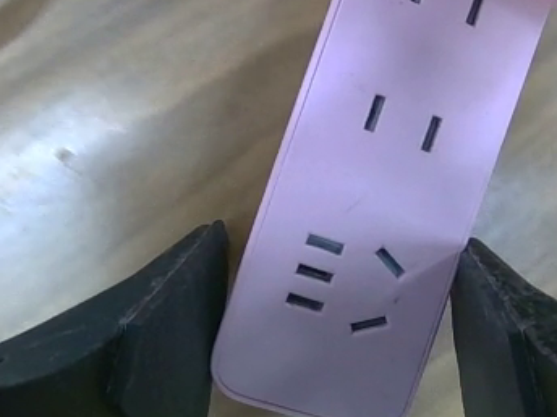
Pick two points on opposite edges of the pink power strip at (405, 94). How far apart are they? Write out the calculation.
Actual size ≈ 4.4 cm
Edges: (308, 71), (510, 119)
Size in the image = √((510 - 308)² + (119 - 71)²) = 208 px
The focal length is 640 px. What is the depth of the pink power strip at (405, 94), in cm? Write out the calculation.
Distance = focal length × actual size / size in the image = 640 × 4.4 / 208 = 13.5 cm
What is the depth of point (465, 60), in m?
0.131
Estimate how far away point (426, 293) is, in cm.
13.5
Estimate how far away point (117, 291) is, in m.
0.105
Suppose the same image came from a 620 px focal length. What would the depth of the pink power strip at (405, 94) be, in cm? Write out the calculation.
Distance = focal length × actual size / size in the image = 620 × 4.4 / 208 = 13.1 cm
